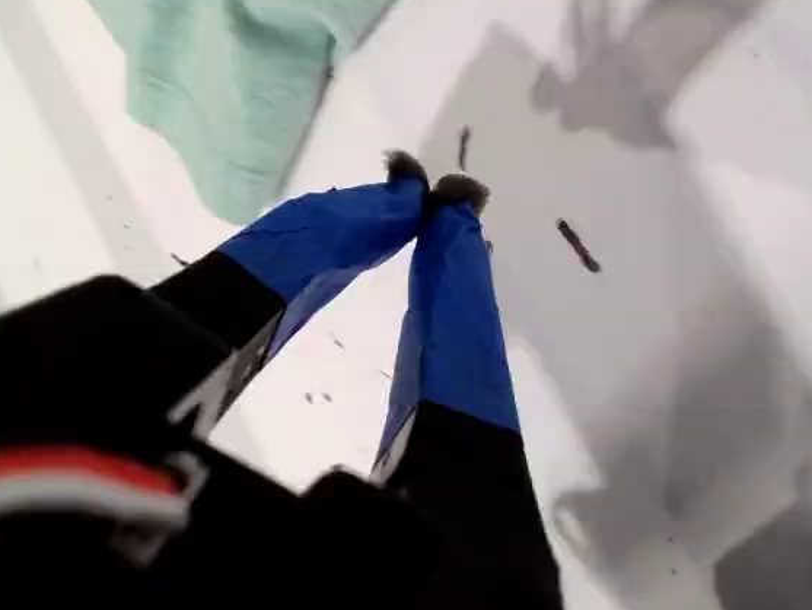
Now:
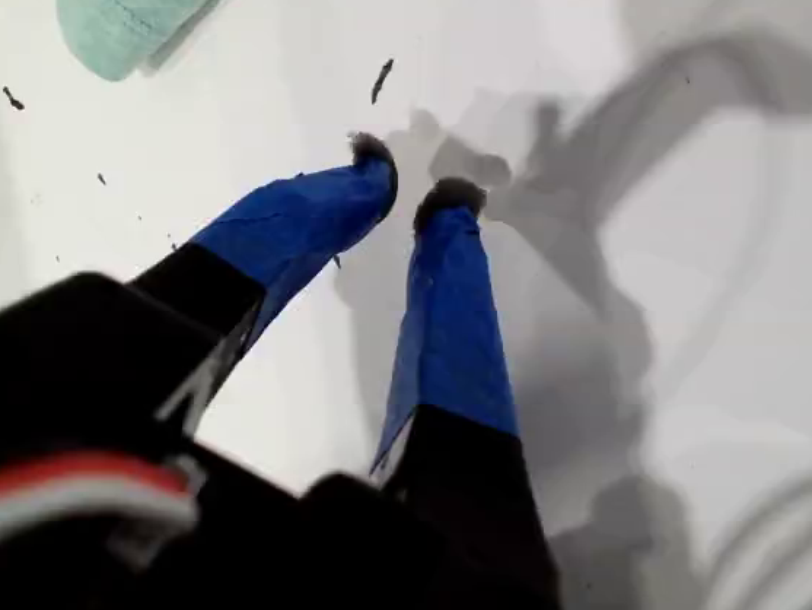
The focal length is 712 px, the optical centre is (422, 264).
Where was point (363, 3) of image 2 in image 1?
[420, 85]
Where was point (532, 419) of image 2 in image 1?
[708, 419]
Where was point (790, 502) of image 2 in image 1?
out of view
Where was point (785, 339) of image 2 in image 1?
out of view
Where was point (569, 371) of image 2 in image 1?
[726, 356]
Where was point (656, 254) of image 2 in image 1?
[766, 204]
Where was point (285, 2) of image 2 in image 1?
[359, 112]
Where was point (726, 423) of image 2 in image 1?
out of view
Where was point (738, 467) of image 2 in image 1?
out of view
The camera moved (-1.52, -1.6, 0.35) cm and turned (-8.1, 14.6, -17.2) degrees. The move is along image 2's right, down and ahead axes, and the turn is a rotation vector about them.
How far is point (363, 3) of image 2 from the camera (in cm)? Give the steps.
Match in image 1: (420, 85)
Lens distortion: small
Corrected for the turn = (420, 85) rotated by (8.1, -14.6, 17.2) degrees = (306, -52)
Parallax in x = 306 - 363 = -57 px
Pixels from centre = 306 - 422 = -116 px
Depth = (focal length * move right - pixels from centre * move ahead) / parallax = (712 * (-1.52) - (-116) * 0.35) / (-57) = (-1082.24 - (-40.6)) / (-57) = -1041.64 / (-57) = 18.3 cm
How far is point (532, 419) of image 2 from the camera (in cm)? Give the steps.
Match in image 1: (708, 419)
Lens distortion: small
Corrected for the turn = (708, 419) rotated by (8.1, -14.6, 17.2) degrees = (472, 356)
Parallax in y = 356 - 419 = -63 px
Pixels from centre = 356 - 264 = 92 px
Depth = (focal length * move down - pixels from centre * move ahead) / parallax = (712 * (-1.6) - 92 * 0.35) / (-63) = (-1139.2 - 32.2) / (-63) = -1171.4 / (-63) = 18.6 cm
